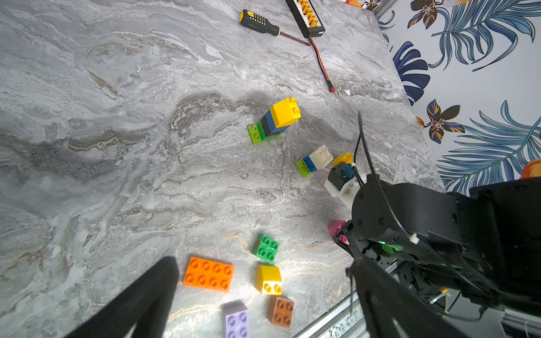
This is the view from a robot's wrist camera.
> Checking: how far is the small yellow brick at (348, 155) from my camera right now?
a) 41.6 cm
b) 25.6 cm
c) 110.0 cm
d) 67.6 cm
a
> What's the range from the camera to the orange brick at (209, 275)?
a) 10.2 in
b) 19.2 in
a
